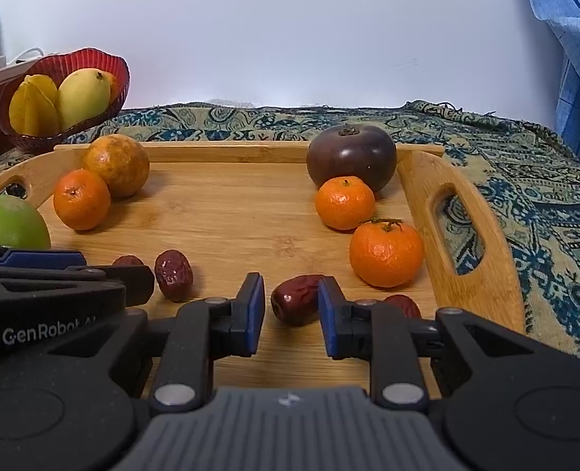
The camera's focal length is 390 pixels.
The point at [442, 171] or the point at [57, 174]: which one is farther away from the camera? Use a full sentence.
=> Measured from the camera, the farther of the point at [442, 171] and the point at [57, 174] is the point at [57, 174].
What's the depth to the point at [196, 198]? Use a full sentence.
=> Relative to the camera, the point at [196, 198] sits at a depth of 290 mm.
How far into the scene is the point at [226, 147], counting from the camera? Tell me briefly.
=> The depth of the point at [226, 147] is 334 mm.
